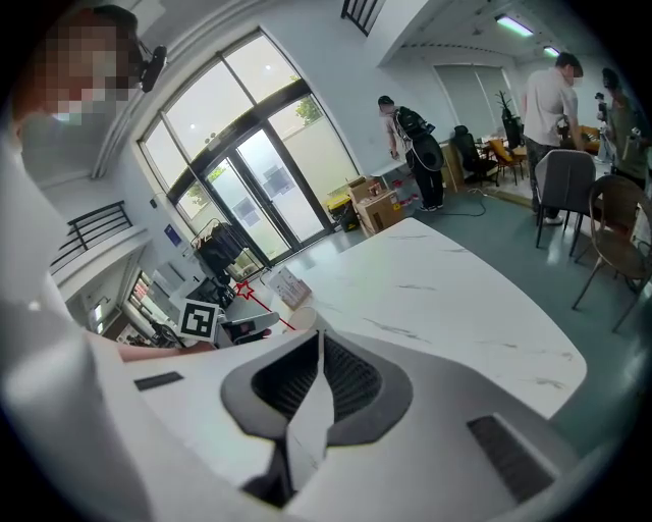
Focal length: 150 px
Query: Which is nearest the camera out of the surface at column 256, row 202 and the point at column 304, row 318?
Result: the point at column 304, row 318
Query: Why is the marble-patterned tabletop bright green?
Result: It isn't green; it's white.
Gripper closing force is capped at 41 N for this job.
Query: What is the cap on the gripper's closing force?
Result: 41 N
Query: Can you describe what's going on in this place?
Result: This is a bright indoor space with tall glass doors, a green floor and a white marble-patterned table in front of the gripper. A few people are standing around the room, with chairs on the right and cardboard boxes near the far wall. A rack of dark clothes stands by the doors.
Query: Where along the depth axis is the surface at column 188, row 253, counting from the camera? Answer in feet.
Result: roughly 9.0 feet
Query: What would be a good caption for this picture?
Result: Wide-angle gripper view of a bright workspace
